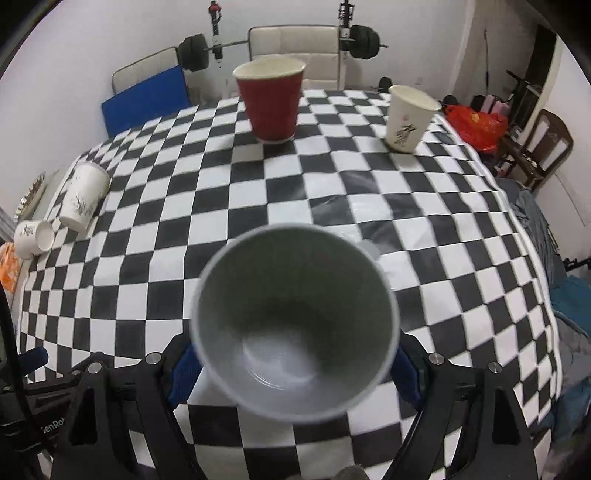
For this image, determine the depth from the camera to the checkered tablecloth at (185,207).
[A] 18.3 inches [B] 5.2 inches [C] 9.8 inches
C
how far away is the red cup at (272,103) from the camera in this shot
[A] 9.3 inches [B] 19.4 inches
A
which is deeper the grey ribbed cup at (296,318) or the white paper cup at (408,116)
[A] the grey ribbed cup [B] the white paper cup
B
